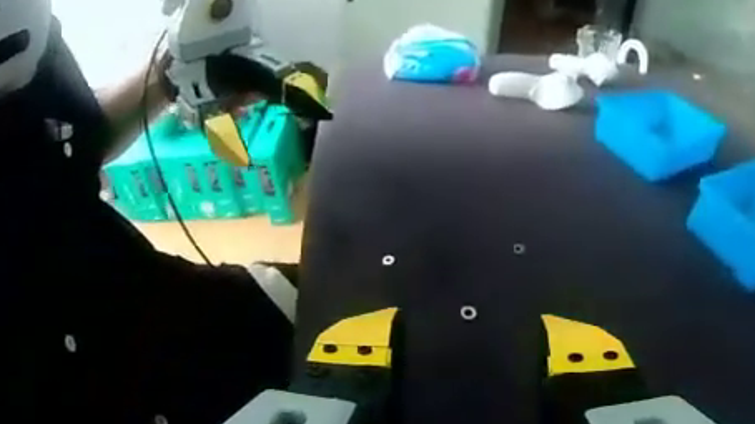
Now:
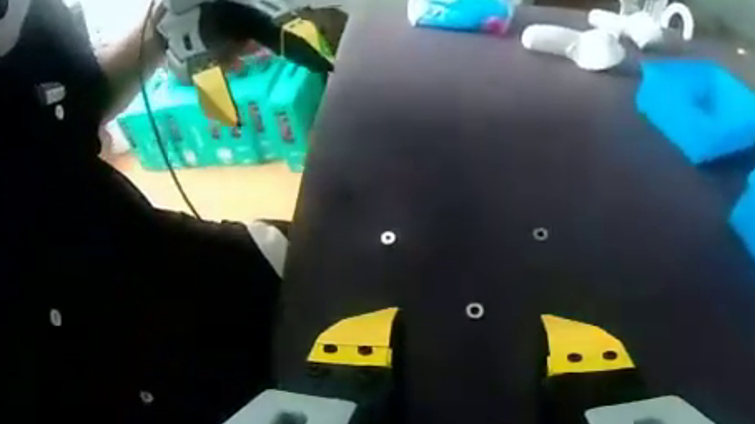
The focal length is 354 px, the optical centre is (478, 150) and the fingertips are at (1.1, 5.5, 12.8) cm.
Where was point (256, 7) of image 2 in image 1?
[258, 61]
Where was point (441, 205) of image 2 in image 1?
[430, 227]
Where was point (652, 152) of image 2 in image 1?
[615, 176]
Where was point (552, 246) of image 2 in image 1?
[533, 258]
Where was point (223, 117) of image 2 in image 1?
[236, 158]
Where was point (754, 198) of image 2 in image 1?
[707, 203]
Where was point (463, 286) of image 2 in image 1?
[457, 291]
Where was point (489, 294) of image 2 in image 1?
[483, 298]
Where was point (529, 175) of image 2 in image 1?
[505, 201]
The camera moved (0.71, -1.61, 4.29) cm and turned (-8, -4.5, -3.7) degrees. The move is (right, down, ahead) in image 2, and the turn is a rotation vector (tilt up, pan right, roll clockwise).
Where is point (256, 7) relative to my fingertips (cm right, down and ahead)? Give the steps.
Same point in image 1: (258, 61)
Lens distortion: too large to triangulate
Estimated depth ≈ 22.1 cm
Right of the camera ≈ -17.4 cm
Down from the camera ≈ -11.3 cm
Offset = (right, down, depth) - fingertips = (-17.4, -11.3, 22.1) - (1.1, 5.5, 12.8) = (-18.5, -16.8, 9.3) cm
Is that point where the fingertips would close? no
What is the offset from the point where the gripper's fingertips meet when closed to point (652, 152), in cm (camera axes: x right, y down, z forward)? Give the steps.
Same point in image 1: (615, 176)
Lens distortion: too large to triangulate
Estimated depth ≈ 31.8 cm
Right of the camera ≈ 17.1 cm
Down from the camera ≈ 0.1 cm
Offset = (right, down, depth) - fingertips = (17.1, 0.1, 31.8) - (1.1, 5.5, 12.8) = (16.0, -5.4, 19.0) cm
Is that point where the fingertips would close? no
